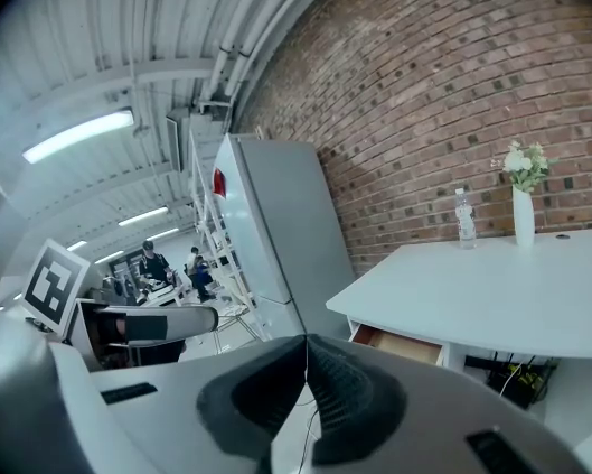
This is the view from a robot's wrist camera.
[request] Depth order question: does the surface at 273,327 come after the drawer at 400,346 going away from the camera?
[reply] Yes.
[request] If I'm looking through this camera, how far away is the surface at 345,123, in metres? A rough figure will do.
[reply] Roughly 0.82 m.
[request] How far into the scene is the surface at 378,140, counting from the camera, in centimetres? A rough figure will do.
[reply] Roughly 71 cm.
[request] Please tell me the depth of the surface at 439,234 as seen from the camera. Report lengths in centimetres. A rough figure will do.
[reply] Roughly 60 cm.
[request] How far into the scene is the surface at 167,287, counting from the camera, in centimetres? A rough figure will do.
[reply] Roughly 182 cm.
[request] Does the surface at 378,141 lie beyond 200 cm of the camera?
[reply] No.
